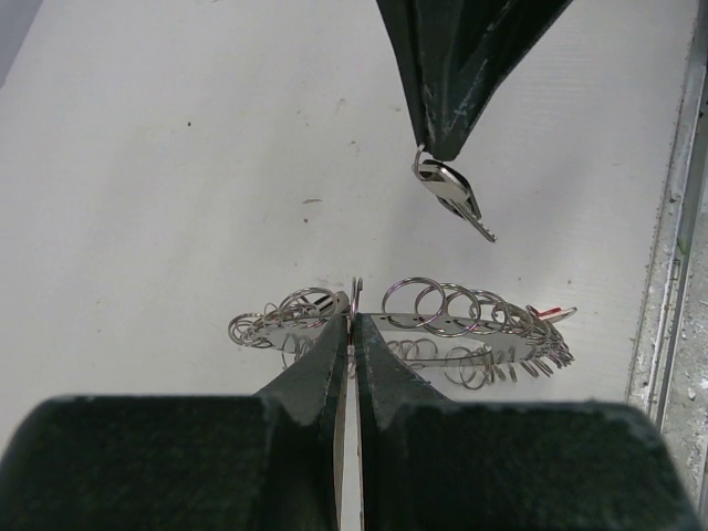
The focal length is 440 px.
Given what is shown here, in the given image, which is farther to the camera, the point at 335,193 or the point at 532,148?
the point at 335,193

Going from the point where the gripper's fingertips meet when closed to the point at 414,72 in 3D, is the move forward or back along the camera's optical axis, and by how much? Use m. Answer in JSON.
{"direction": "back", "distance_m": 0.020}

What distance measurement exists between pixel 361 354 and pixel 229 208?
11.48 inches

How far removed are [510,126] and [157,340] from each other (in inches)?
12.57

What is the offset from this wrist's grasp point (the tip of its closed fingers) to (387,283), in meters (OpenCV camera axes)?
(0.023, -0.008, 0.155)

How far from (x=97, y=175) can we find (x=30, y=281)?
0.403 feet

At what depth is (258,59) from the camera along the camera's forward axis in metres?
0.399

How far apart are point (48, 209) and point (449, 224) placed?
0.405 metres

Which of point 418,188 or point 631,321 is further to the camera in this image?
point 418,188

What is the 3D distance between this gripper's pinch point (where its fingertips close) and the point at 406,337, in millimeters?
138

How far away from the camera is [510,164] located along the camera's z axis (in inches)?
11.75

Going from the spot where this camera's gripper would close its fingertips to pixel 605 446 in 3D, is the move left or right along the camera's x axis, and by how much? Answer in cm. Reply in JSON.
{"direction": "right", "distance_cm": 1.8}

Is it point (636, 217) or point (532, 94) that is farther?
point (532, 94)

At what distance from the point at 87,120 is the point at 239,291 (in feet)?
0.932

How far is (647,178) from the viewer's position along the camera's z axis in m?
0.269

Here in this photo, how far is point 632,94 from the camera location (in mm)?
285

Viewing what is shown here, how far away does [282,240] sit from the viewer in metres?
0.341

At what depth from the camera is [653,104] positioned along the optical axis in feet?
0.916

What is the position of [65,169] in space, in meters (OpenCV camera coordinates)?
(-0.300, -0.104, 0.446)

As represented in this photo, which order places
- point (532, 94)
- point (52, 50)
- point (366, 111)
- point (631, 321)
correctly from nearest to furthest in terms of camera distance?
point (631, 321) < point (532, 94) < point (366, 111) < point (52, 50)

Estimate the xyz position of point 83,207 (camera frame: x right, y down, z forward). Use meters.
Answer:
(-0.267, -0.062, 0.423)

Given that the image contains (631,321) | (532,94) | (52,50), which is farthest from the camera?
(52,50)

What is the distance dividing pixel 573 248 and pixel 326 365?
0.755 feet

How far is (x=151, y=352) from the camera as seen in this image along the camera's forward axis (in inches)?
13.95

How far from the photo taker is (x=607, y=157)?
27.9cm

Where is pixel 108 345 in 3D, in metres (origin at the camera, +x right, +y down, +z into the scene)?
(-0.211, 0.065, 0.370)

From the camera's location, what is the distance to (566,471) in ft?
0.100
